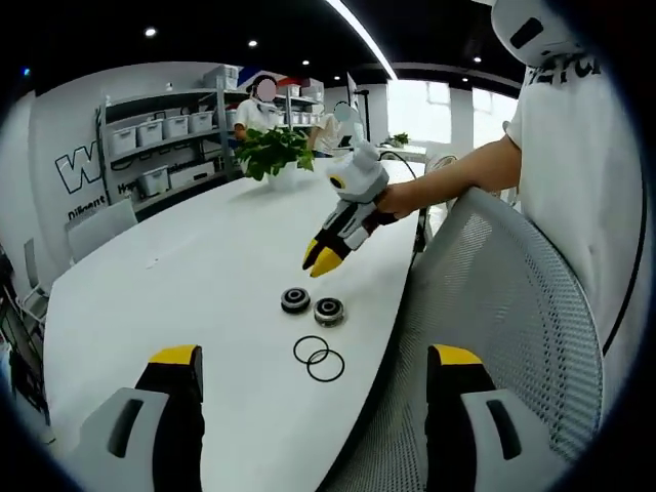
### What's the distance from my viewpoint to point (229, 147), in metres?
2.322 m

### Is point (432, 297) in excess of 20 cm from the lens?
yes

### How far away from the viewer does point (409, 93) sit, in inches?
163.9 in

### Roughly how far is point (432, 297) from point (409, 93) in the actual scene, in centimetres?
598.6 cm

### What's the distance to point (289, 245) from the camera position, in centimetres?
49.4 cm

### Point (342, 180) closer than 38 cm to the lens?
yes

